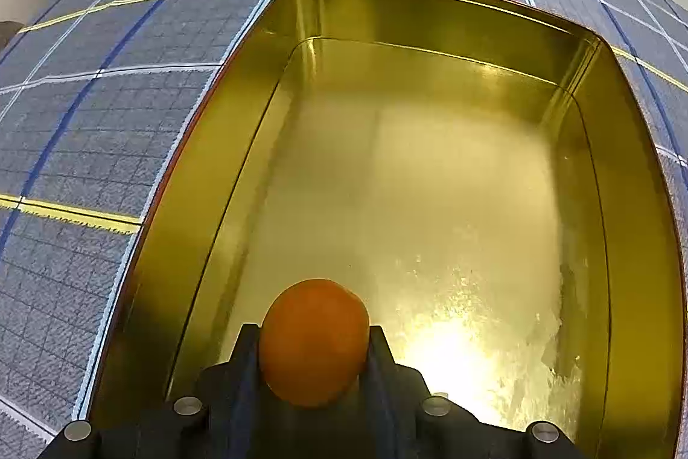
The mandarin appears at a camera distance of 10 cm.
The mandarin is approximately 3 cm in width.
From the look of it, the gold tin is 16 cm from the camera.
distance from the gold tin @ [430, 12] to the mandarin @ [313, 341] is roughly 16 cm
